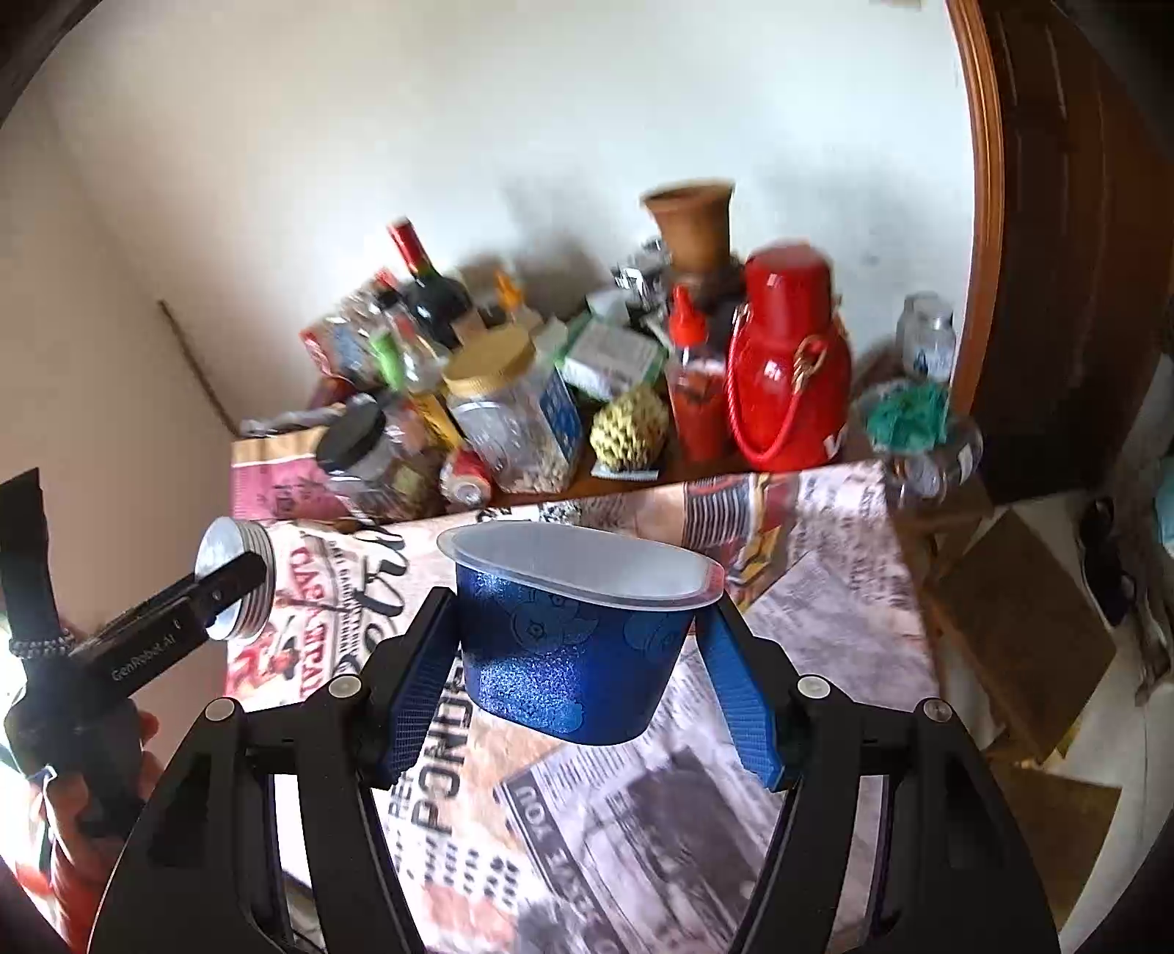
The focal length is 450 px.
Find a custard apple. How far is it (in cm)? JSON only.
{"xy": [632, 434], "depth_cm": 42.1}
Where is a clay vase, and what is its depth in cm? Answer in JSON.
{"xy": [690, 221], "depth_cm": 32.6}
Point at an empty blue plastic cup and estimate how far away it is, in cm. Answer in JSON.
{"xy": [573, 646], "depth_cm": 9.4}
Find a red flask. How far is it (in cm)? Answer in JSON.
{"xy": [786, 368], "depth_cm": 29.5}
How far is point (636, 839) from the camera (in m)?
0.234
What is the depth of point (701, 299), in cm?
35.1
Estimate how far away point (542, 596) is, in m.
0.095
